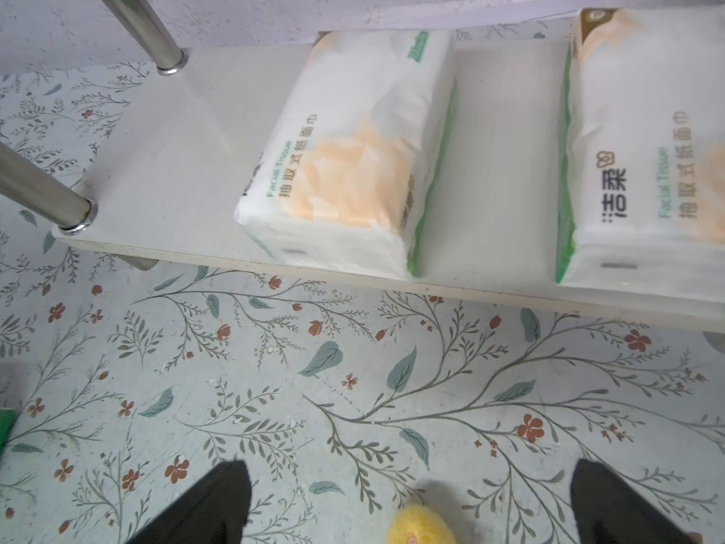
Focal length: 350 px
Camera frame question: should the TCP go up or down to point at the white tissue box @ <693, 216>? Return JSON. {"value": "up"}
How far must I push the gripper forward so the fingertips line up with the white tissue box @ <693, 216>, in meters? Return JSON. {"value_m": 0.069}
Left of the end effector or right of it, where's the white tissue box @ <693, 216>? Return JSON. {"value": "right"}
